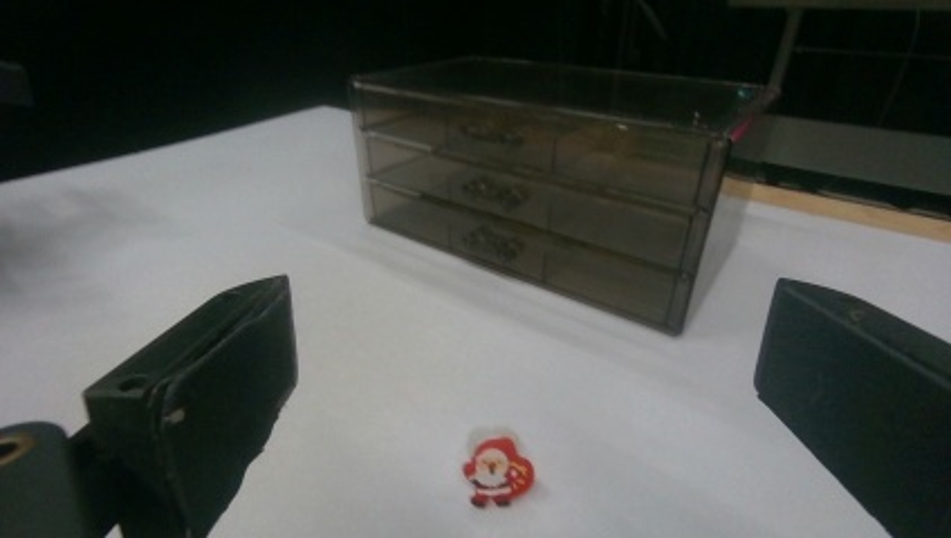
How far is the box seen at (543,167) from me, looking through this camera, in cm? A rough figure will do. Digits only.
26
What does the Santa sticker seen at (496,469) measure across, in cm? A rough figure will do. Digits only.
2
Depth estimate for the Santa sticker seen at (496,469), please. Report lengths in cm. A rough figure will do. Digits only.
17
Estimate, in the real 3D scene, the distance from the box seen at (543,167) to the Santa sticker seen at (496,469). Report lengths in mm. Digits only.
154
